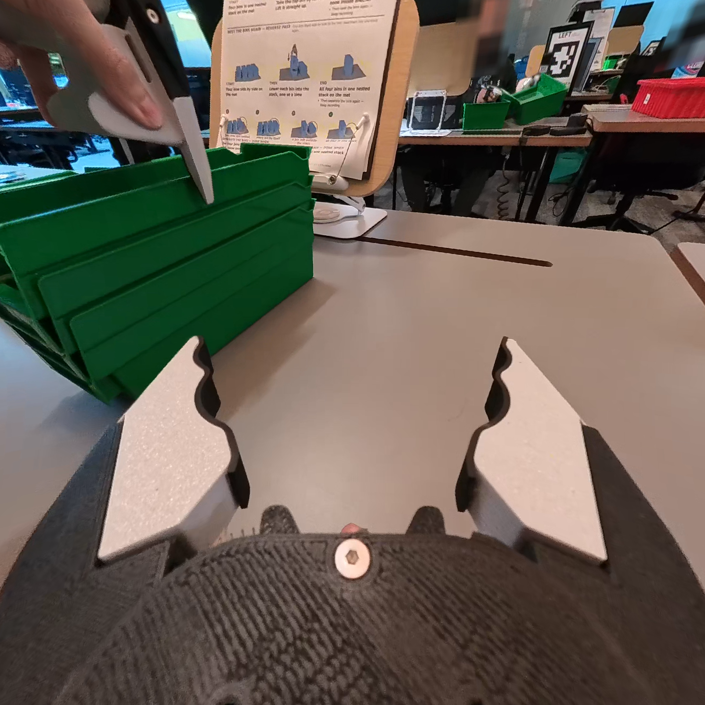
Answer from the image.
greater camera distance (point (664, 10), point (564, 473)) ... Point (664, 10)
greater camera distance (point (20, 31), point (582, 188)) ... Point (582, 188)
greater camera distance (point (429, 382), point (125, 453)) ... Point (429, 382)
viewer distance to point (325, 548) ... 5.1 centimetres
